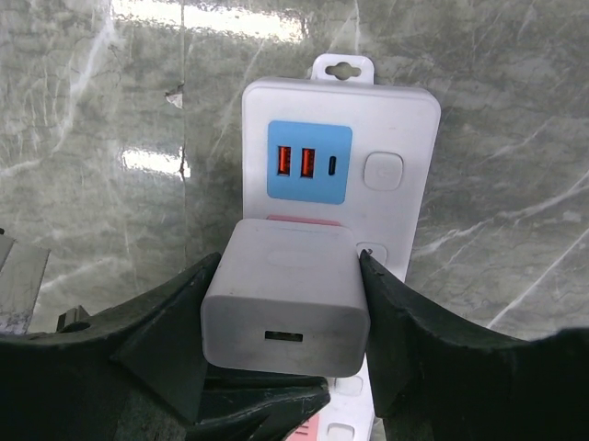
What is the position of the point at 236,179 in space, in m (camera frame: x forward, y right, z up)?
(0.191, -0.034, 0.021)

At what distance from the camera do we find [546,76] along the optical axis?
0.500 feet

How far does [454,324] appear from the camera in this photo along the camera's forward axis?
0.078 meters

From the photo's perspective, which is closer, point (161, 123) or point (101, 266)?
point (161, 123)

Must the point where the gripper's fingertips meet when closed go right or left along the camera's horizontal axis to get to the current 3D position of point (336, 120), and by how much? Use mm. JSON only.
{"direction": "right", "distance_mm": 19}

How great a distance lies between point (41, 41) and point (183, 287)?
0.511ft

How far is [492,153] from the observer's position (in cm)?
16.8

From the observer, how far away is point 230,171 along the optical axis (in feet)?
0.621

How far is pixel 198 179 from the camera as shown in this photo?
194mm

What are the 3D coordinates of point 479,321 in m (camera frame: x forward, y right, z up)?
(0.208, 0.103, -0.059)

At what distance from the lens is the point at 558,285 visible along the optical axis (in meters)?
0.192

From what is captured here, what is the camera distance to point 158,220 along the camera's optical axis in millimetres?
208

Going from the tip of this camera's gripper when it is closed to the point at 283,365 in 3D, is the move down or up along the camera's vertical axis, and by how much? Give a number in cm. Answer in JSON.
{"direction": "down", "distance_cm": 2.9}

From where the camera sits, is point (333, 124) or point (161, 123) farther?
point (161, 123)

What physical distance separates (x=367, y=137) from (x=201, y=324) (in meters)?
0.091

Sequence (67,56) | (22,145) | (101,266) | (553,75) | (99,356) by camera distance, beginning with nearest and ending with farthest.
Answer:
1. (99,356)
2. (553,75)
3. (67,56)
4. (22,145)
5. (101,266)

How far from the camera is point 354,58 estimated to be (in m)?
0.158

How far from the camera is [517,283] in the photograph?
195 millimetres

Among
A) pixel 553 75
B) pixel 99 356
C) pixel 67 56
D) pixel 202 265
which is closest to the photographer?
pixel 99 356

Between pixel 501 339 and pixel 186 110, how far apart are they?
16.5 cm

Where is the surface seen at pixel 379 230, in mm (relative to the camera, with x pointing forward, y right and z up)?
(156, 34, -5)

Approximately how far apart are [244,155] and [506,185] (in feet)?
0.412

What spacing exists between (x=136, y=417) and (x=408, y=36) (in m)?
0.164

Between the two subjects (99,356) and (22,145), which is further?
(22,145)

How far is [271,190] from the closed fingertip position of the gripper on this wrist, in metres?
0.032

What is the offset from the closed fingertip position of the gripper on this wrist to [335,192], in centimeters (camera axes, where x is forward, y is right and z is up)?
(0.2, 1.9, 2.9)
